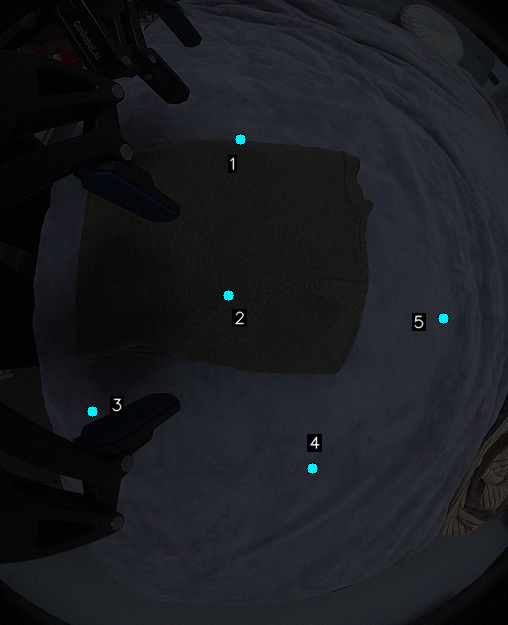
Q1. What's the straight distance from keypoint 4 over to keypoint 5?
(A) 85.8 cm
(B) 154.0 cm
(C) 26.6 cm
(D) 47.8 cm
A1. C

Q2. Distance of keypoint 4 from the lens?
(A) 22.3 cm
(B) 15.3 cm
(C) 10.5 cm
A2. A

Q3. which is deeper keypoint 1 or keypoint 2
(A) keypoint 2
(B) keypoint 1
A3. B

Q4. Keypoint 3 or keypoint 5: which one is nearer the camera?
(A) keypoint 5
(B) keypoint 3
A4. B

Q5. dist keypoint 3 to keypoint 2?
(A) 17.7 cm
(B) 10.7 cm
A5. A

